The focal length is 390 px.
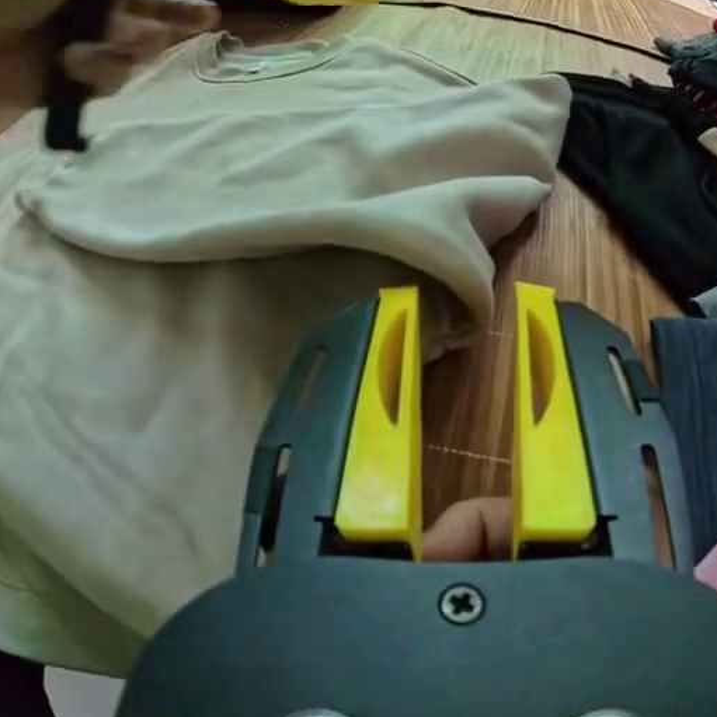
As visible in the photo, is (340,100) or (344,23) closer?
(340,100)

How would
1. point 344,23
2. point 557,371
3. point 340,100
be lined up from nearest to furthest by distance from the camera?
point 557,371, point 340,100, point 344,23

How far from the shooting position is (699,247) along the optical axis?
0.533 ft

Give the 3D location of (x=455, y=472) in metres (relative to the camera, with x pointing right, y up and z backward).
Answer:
(0.037, -0.046, -0.151)

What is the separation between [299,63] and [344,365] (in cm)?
35.9

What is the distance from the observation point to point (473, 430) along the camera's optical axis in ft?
0.52

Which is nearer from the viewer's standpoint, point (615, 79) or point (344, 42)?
point (615, 79)

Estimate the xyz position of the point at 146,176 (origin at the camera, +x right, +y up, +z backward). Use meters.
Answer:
(-0.160, 0.122, -0.251)

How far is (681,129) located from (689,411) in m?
0.26

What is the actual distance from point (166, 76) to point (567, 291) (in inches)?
17.77

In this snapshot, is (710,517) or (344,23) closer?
(710,517)

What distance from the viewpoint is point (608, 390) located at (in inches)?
2.83

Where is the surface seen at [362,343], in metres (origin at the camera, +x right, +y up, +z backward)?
(0.001, 0.004, -0.098)

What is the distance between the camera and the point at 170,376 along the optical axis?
0.18m

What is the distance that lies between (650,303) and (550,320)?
0.441ft

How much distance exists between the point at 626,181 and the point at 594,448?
227 mm

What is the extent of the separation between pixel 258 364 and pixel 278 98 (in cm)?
23.8

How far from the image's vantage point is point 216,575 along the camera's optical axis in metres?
0.14

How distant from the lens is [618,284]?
0.18 metres

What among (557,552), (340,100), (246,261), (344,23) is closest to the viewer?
(557,552)

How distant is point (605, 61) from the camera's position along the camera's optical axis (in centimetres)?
29.3

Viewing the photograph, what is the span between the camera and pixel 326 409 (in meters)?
0.09

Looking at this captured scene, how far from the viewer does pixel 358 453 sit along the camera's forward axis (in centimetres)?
7.6
